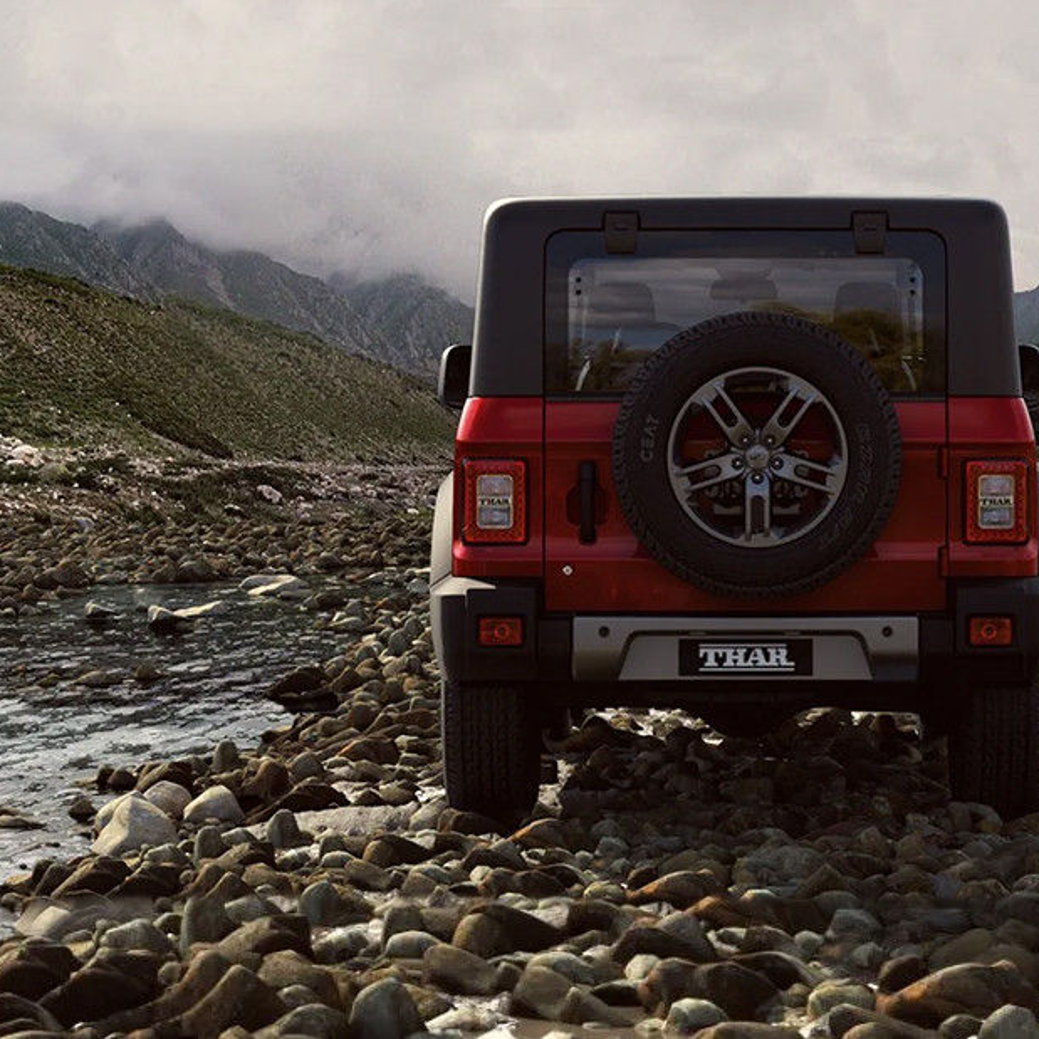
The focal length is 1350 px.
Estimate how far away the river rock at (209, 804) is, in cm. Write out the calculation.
Edges: (183, 815), (243, 813)
Real span ≈ 29.4 cm
Span in pixels = sqrt((243 - 183)^2 + (815 - 813)^2) = 60 px
Depth = focal length * real span / span in pixels = 1350 * 29.4 / 60 = 661.5 cm
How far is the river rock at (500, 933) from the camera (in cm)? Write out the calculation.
Edges: (451, 941), (560, 929)
Real span ≈ 36.2 cm
Span in pixels = sqrt((560 - 451)^2 + (941 - 929)^2) = 110 px
Depth = focal length * real span / span in pixels = 1350 * 36.2 / 110 = 444.3 cm
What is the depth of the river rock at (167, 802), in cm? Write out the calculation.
Edges: (144, 790), (183, 818)
Real span ≈ 24.0 cm
Span in pixels = sqrt((183 - 144)^2 + (818 - 790)^2) = 48 px
Depth = focal length * real span / span in pixels = 1350 * 24.0 / 48 = 675.0 cm
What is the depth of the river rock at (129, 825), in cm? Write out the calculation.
Edges: (91, 850), (176, 828)
Real span ≈ 39.9 cm
Span in pixels = sqrt((176 - 91)^2 + (850 - 828)^2) = 88 px
Depth = focal length * real span / span in pixels = 1350 * 39.9 / 88 = 612.1 cm
